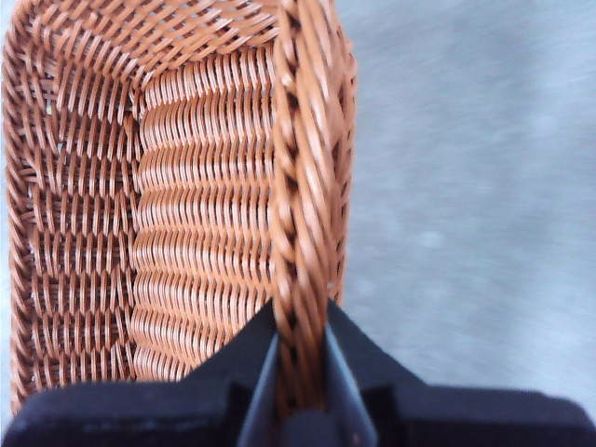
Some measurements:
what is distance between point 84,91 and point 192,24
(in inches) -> Estimated: 3 in.
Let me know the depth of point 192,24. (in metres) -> I'd say 0.19 m.
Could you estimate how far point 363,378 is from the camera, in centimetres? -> Close to 8 cm.
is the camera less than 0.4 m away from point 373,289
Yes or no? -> Yes.
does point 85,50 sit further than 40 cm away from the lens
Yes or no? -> No.
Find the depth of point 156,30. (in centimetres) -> Depth: 20 cm.
